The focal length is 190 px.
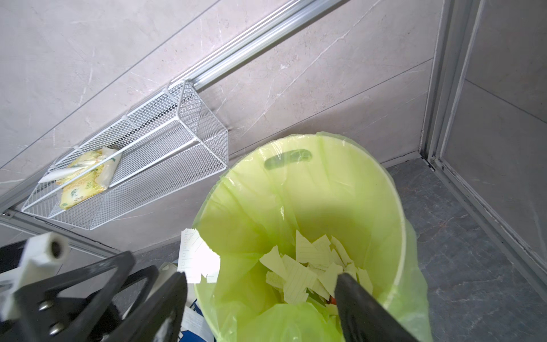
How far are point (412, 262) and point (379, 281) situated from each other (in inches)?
2.45

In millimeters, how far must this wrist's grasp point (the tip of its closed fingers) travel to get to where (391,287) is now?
120

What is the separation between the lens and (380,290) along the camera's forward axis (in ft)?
0.669

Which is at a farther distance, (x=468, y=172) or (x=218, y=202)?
(x=468, y=172)

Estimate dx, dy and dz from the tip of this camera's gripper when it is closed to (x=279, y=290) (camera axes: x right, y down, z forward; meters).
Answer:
(0.031, 0.164, 0.274)

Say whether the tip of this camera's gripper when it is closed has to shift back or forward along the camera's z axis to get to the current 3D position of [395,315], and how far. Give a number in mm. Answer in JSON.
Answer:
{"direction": "back", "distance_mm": 29}

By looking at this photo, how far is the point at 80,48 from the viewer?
0.312 meters

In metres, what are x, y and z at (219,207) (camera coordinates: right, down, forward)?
(-0.072, 0.055, 0.315)

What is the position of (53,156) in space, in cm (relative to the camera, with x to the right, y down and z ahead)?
(-50.8, -3.4, 46.2)

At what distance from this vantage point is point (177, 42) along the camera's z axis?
316mm

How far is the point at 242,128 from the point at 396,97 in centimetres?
33.5

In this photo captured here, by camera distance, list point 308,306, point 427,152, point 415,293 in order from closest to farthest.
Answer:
point 415,293 → point 308,306 → point 427,152

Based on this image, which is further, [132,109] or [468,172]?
[468,172]

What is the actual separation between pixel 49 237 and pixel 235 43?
1.100 ft

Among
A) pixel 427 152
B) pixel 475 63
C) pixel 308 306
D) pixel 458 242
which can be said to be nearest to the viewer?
pixel 308 306

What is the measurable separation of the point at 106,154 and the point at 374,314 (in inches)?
18.46

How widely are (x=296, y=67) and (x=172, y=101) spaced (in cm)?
23.7

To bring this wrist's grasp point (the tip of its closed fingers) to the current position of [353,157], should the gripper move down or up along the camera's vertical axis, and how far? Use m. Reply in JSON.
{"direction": "up", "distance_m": 0.067}

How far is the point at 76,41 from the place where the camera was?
305 mm

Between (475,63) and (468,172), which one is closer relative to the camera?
(475,63)

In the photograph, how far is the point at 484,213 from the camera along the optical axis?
381mm

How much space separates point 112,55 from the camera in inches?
12.69

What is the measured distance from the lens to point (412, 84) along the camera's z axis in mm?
384

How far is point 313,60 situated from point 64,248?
44.0 centimetres

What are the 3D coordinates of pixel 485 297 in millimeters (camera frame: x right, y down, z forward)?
(369, 194, 317)

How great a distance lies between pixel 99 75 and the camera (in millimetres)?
343

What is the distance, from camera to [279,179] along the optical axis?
0.334m
